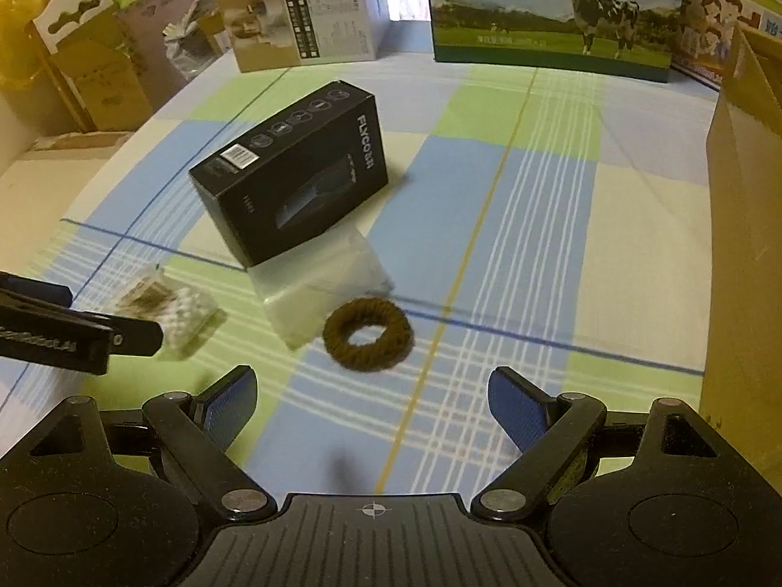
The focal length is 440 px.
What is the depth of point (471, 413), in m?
0.216
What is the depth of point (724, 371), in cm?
16.8
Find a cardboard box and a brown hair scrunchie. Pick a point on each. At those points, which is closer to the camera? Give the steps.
Cardboard box: pixel (300, 6), depth ≈ 43.5 cm
Brown hair scrunchie: pixel (362, 313), depth ≈ 25.5 cm
Comparison: 25.5 < 43.5
Closer: brown hair scrunchie
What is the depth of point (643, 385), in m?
0.205
